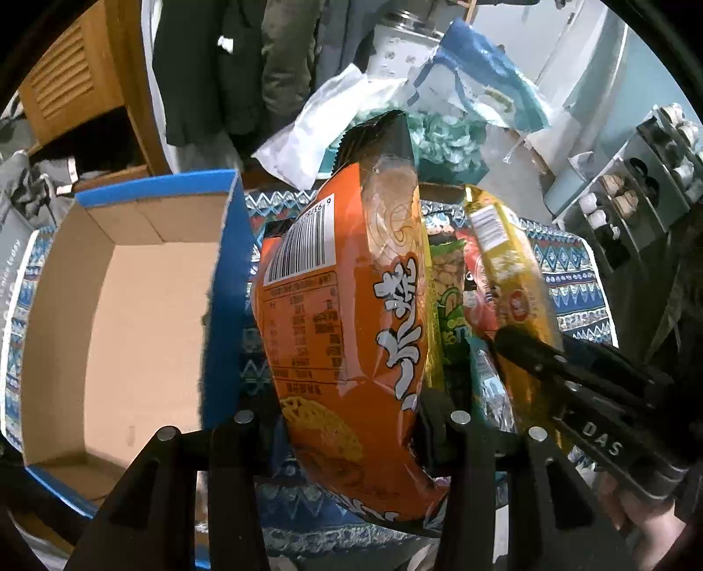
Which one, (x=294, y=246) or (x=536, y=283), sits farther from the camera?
(x=536, y=283)

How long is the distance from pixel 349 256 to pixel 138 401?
0.29 m

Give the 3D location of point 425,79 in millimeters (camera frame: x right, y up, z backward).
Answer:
(141, 402, -367)

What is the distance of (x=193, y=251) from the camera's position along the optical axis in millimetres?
281

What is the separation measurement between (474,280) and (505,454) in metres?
0.28

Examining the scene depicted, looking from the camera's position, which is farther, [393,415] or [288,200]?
[288,200]

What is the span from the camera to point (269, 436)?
0.07 metres

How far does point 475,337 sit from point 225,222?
248 mm

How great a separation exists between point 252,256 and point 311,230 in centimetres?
23.6

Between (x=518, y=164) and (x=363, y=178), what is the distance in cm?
162.5

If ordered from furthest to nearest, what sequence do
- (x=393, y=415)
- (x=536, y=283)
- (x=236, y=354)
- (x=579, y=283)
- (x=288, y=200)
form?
(x=579, y=283) → (x=288, y=200) → (x=236, y=354) → (x=536, y=283) → (x=393, y=415)

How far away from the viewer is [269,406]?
86 millimetres

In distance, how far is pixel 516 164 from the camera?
46.61 inches

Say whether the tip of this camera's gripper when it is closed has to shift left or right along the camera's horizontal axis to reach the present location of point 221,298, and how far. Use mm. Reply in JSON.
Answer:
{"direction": "left", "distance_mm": 91}

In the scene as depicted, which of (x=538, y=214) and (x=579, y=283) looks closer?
(x=579, y=283)

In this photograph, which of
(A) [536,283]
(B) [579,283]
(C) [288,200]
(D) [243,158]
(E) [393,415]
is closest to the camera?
(E) [393,415]

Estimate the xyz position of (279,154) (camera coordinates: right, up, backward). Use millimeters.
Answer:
(-122, 244, -411)

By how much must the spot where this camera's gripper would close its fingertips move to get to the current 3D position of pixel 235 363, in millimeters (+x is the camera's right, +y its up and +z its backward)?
(-101, -25, -87)

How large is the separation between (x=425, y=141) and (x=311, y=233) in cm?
41.9

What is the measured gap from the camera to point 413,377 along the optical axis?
2.82 inches

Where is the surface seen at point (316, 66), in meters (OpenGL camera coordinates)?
(-0.057, 0.386, -0.330)

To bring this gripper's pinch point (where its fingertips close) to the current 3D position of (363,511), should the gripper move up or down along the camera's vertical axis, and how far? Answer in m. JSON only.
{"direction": "down", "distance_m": 0.052}

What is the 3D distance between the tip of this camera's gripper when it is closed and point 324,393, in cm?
5.5

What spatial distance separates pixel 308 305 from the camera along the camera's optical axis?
76mm

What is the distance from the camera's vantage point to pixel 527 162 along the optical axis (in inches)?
48.38

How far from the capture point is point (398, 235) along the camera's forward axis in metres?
0.07

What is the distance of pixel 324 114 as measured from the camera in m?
0.37
